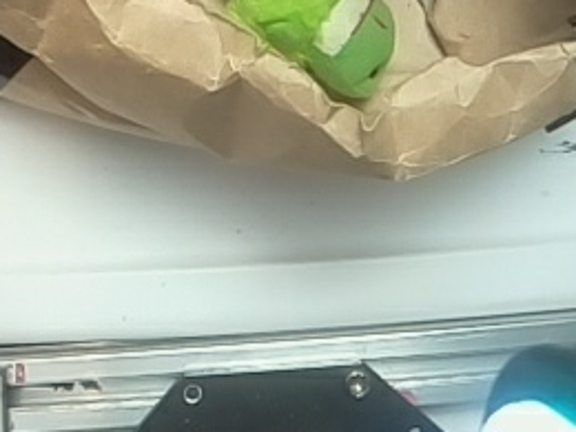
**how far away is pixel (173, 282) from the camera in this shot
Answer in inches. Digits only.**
11.2

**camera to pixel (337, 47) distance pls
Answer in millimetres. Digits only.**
266

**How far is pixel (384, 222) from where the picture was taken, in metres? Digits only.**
0.291

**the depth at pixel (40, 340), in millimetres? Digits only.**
281

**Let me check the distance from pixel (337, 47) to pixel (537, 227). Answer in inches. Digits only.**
4.2

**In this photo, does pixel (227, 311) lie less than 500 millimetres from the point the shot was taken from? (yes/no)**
Yes.

